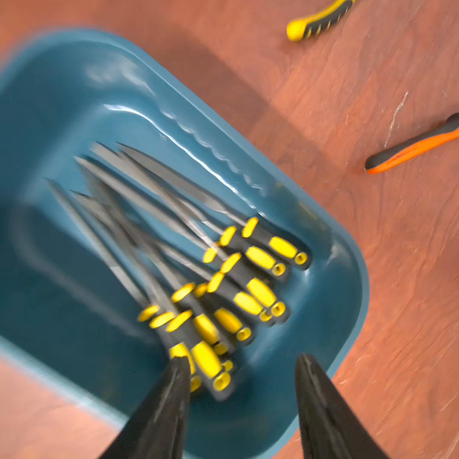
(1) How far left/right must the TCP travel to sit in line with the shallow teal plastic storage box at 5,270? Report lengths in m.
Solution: 0.159 left
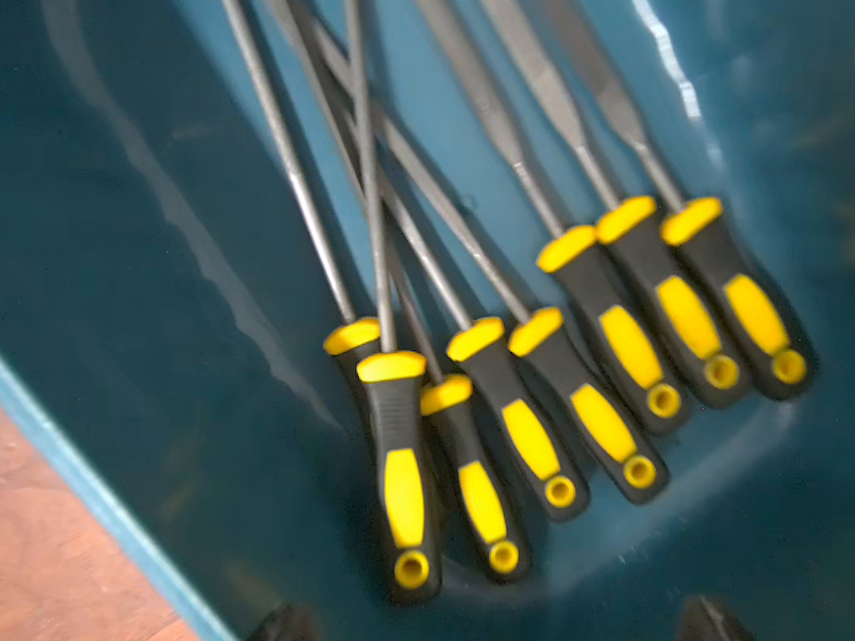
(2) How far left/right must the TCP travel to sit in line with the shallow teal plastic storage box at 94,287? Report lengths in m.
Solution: 0.082 left
